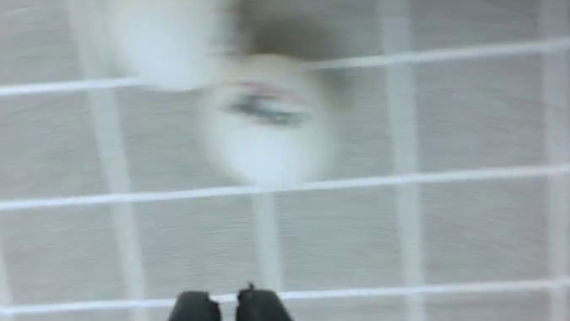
From where the picture was taken, the surface at (x=426, y=272) is about 261 millimeters away.
From where the picture was taken, the logo ball near (x=270, y=118) is about 209 millimeters away.
From where the picture was taken, the surface at (x=298, y=294) is about 261 millimeters away.
From where the picture was taken, the surface at (x=419, y=53) is about 240 millimeters away.
From where the picture was taken, the surface at (x=195, y=144) is about 244 millimeters away.
